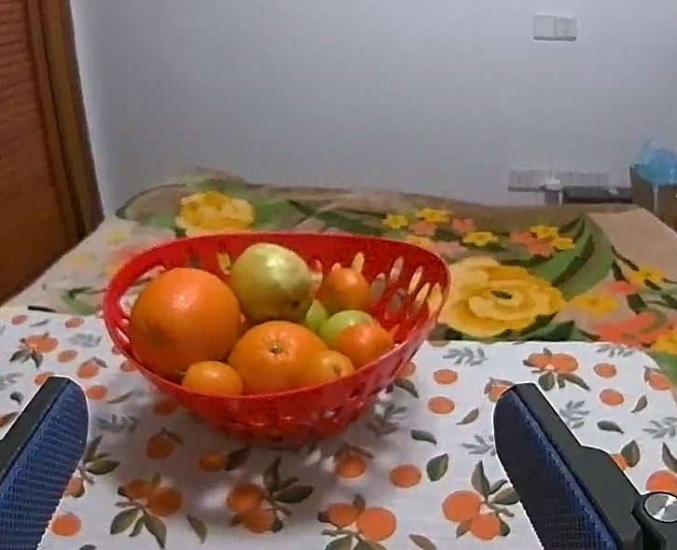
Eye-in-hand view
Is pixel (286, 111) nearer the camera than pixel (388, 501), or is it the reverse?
Pixel (388, 501).
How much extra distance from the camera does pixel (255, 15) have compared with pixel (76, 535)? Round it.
1.7 m.
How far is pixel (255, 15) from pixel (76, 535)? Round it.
2.1 m.
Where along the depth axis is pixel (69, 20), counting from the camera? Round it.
2.1 m.
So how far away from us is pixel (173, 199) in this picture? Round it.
1.4 m.
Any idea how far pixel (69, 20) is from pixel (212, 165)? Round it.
0.9 m.
